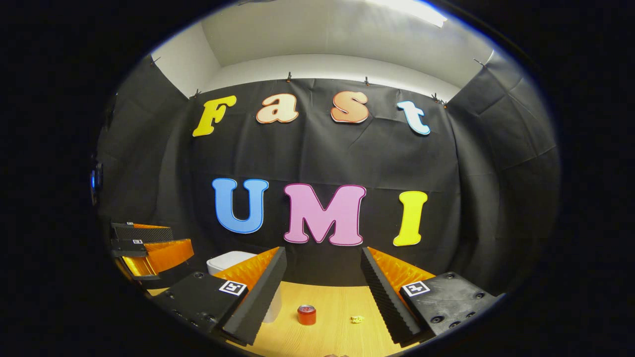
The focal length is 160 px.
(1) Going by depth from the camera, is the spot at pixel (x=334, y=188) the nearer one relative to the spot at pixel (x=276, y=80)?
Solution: yes
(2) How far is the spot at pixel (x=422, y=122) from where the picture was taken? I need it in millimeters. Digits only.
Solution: 842
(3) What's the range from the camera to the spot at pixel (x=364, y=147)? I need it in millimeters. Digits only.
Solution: 766
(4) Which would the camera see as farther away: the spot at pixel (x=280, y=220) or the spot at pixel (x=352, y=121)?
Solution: spot at pixel (x=352, y=121)
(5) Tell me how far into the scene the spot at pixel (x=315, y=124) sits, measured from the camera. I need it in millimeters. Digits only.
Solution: 797
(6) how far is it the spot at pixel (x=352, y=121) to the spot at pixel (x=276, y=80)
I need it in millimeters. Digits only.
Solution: 693
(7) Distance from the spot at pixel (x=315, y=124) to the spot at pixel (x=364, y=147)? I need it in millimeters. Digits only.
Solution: 298
